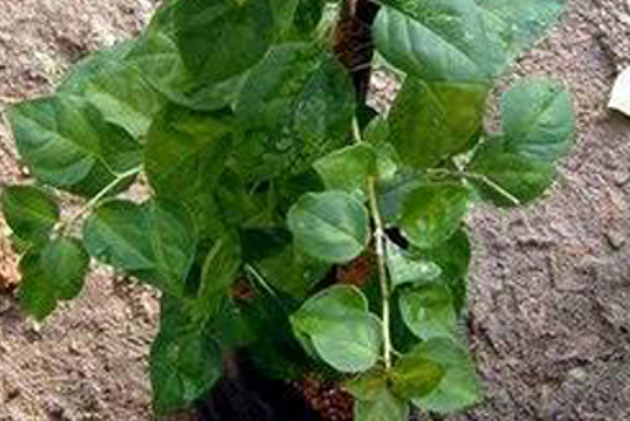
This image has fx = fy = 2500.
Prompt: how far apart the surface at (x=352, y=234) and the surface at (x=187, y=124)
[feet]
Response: That's roughly 0.4ft.

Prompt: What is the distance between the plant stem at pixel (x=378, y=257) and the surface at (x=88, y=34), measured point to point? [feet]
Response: Roughly 1.7ft in a straight line.

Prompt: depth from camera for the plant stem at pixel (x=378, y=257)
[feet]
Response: It's 4.3ft away.

